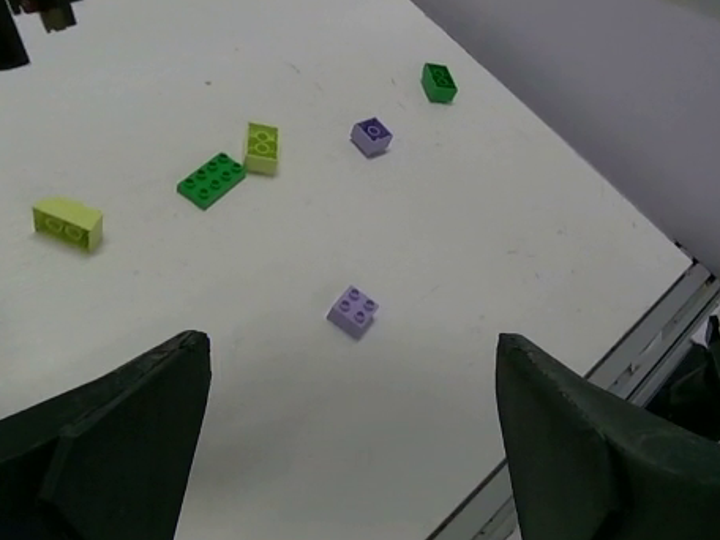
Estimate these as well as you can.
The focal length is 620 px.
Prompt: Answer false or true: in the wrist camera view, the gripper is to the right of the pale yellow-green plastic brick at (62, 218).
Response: true

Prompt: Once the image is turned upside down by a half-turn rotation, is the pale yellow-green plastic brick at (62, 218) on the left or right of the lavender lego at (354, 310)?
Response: right

